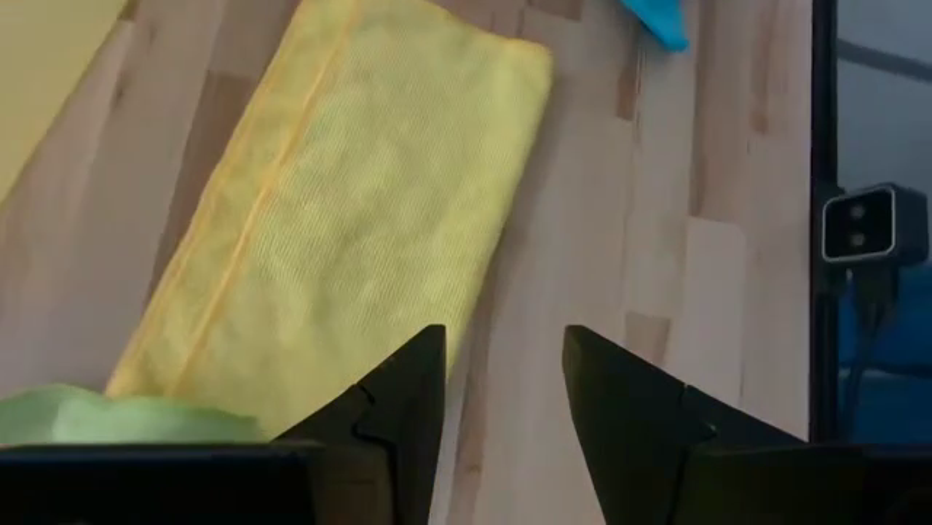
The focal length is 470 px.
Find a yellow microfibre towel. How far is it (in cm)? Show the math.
Location: (335, 253)
Edges: (216, 166), (477, 297)
Apparent size = √((477 - 216)² + (297 - 166)²) = 292 px
Real size ≈ 16.4 cm
Depth = focal length × real size / apparent size = 470 × 16.4 / 292 = 26.4 cm
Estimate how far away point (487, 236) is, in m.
0.281
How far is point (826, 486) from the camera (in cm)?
3.9
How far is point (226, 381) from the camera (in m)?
0.246
